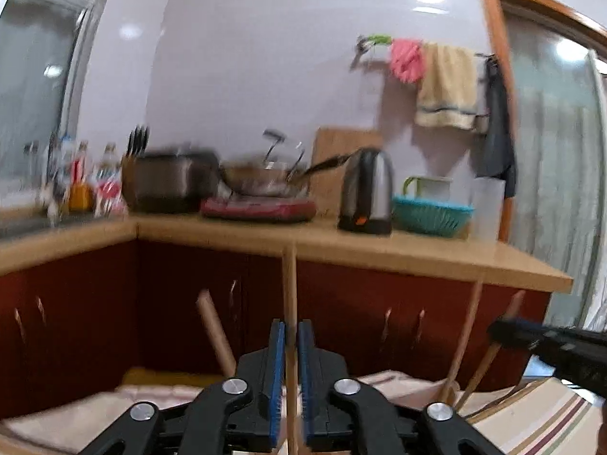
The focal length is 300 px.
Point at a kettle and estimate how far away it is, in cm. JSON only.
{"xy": [367, 185], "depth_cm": 69.0}
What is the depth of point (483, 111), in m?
0.838
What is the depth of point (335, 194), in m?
1.052
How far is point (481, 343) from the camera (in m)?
0.542
